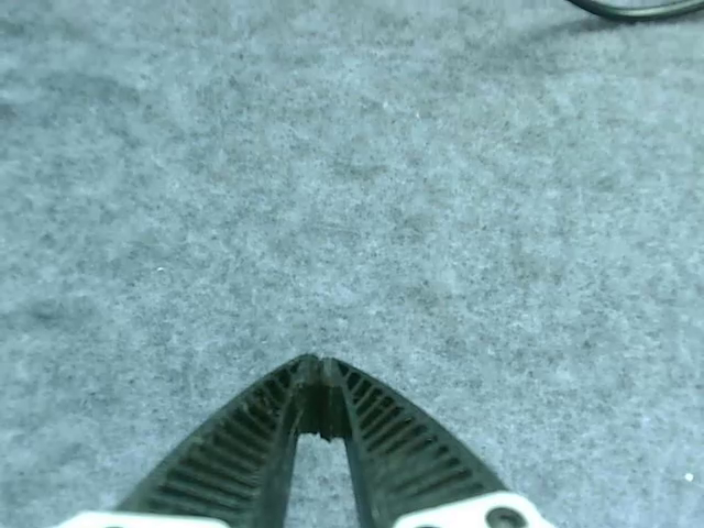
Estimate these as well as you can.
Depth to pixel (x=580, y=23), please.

17.5 cm

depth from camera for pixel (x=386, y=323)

14.8 cm

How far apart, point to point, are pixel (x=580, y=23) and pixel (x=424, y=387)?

13.8 cm

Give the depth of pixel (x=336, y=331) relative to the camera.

14.6 cm

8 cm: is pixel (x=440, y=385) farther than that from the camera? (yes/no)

yes

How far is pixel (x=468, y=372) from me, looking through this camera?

14.6 cm

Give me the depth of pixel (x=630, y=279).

15.6 cm

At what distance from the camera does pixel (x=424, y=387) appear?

14.4 cm

